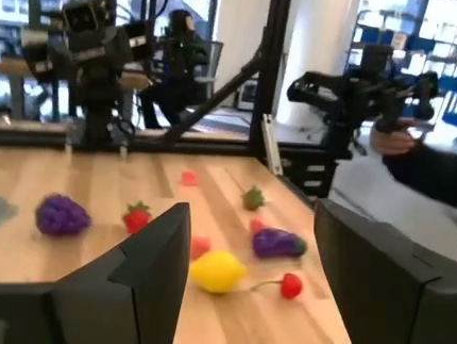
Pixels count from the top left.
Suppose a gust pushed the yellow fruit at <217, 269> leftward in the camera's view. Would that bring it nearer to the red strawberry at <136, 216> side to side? yes
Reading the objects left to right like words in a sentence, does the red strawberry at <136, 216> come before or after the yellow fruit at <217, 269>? before
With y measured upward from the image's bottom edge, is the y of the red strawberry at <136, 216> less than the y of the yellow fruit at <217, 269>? no
